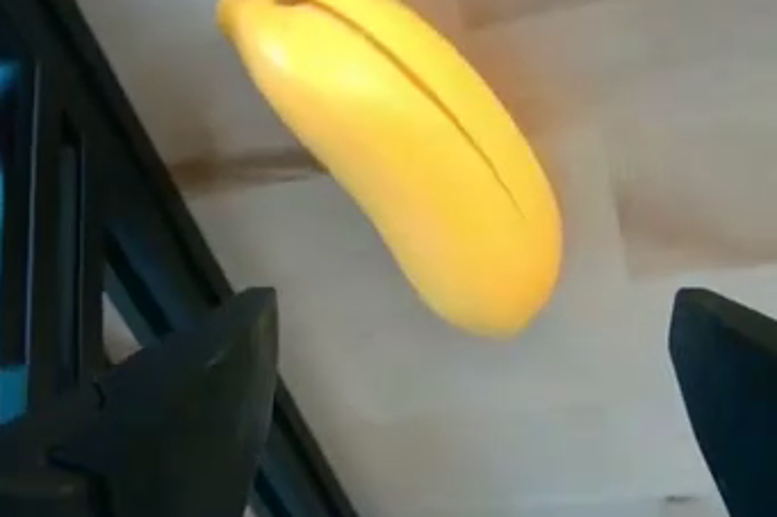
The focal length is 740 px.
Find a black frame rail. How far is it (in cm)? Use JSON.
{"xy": [33, 124], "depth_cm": 14.7}
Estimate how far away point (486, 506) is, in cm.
24.6
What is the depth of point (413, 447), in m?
0.23
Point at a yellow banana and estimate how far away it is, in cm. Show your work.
Pixel: (402, 181)
Edges: (342, 188), (481, 77)
Size in pixels = √((481 - 342)² + (188 - 77)²) = 178 px
True size ≈ 3.5 cm
Distance from the camera = focal length × true size / size in pixels = 740 × 3.5 / 178 = 14.6 cm
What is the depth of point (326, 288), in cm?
20.0
